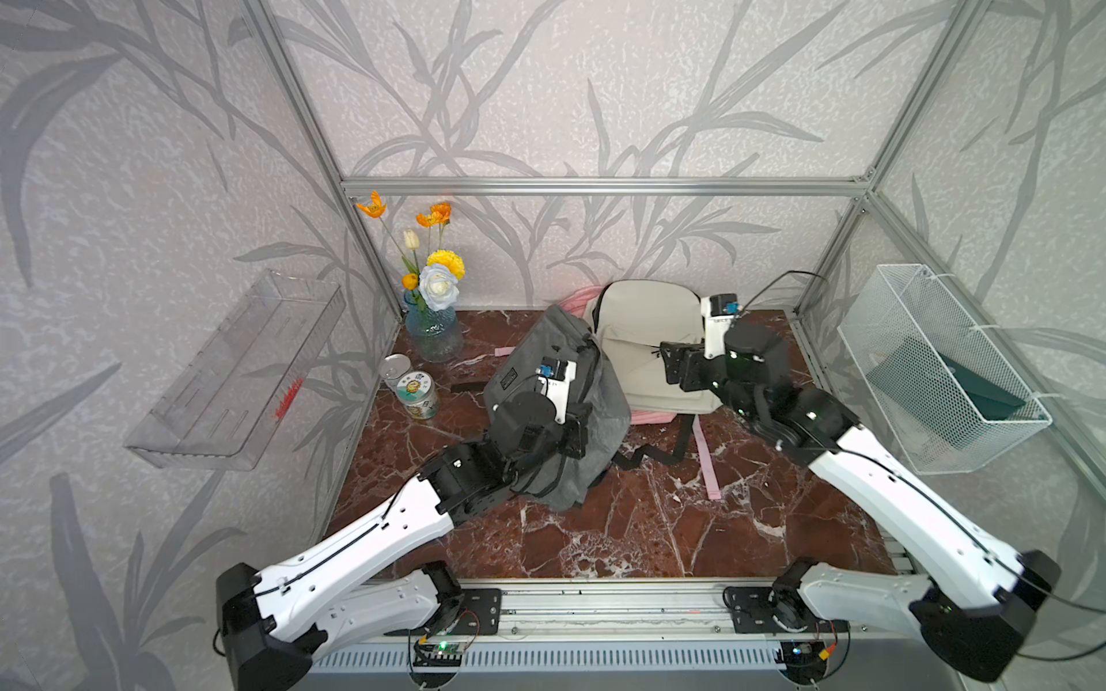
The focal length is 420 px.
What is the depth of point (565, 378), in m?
0.612
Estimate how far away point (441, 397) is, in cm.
104.6
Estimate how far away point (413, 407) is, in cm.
96.2
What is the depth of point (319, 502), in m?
0.913
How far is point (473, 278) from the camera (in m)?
1.195
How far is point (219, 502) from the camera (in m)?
0.671
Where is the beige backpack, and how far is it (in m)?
(635, 324), 1.096 m
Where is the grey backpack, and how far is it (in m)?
(569, 482), 0.721 m
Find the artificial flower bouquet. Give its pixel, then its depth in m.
(435, 281), 0.817 m
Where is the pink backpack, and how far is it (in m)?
(579, 301), 1.186 m
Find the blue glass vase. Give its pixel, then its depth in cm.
(435, 335), 104.3 cm
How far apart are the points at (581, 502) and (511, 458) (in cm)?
27.8
